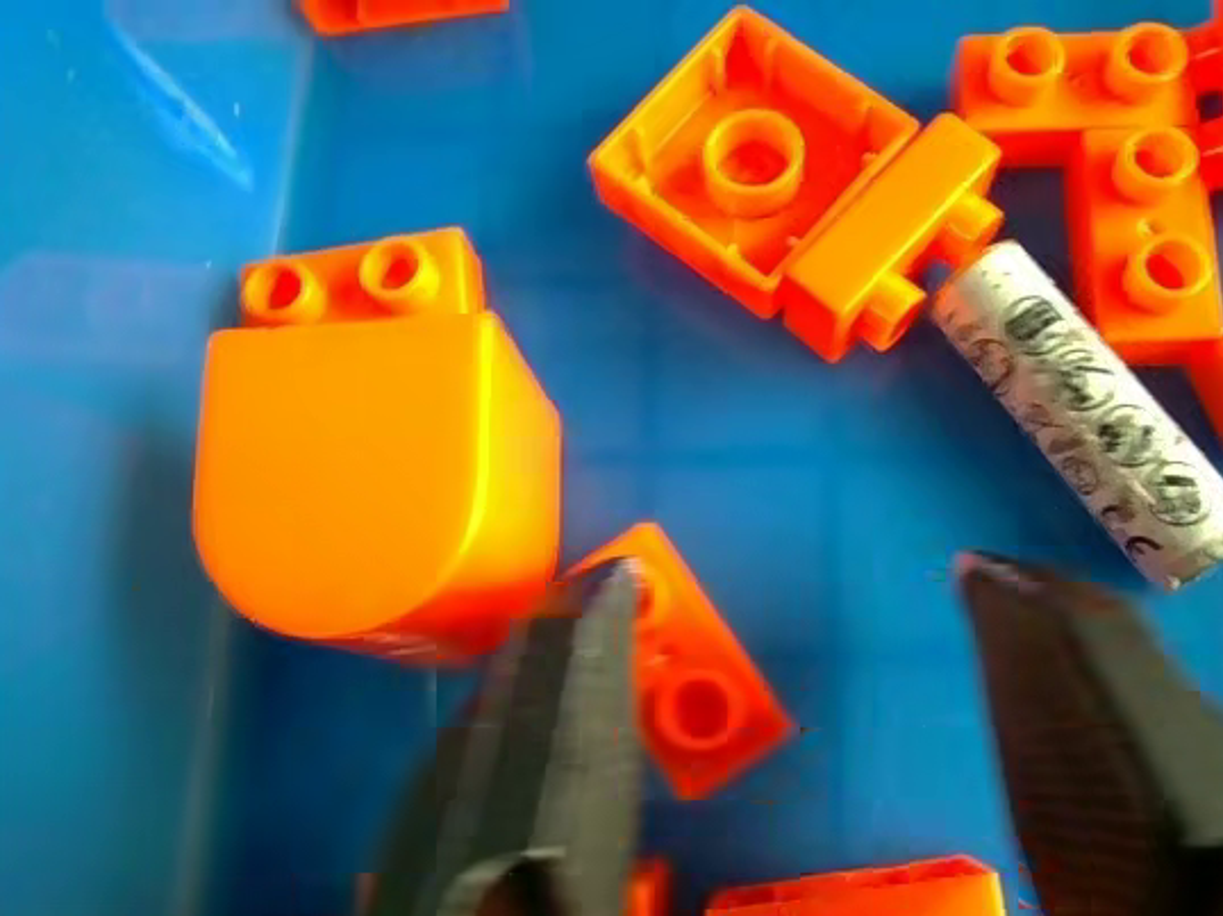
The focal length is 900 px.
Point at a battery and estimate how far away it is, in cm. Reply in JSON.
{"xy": [1115, 444], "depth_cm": 10.7}
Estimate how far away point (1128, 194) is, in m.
0.119
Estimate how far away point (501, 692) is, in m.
0.079
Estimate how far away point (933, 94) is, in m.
0.135
